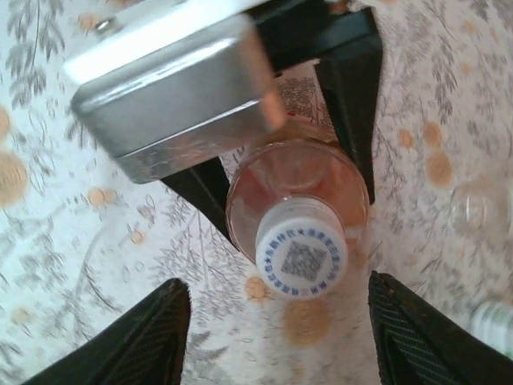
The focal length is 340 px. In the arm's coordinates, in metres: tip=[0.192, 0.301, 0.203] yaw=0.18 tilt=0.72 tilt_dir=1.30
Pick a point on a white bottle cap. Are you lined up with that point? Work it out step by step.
White bottle cap: at (301, 253)
Where the gripper would land, going straight down: (192, 256)
Error right in the image ≈ 0.012 m
Error up in the image ≈ 0.010 m
Image right, in the arm's axes = (cos(yaw), sin(yaw)) = (cos(0.18), sin(0.18)) = (0.984, 0.179)
Image up, in the arm's axes = (-sin(yaw), cos(yaw)) = (-0.179, 0.984)
Move = error right × image right + error up × image up = 0.012 × (0.984, 0.179) + 0.010 × (-0.179, 0.984) = (0.010, 0.012) m
Goal = tip + move = (0.192, 0.301) + (0.010, 0.012) = (0.202, 0.313) m
Length of the move = √(0.010² + 0.012²) = 0.016 m
Lined up (within 0.02 m)? 0.016 < 0.02, so yes
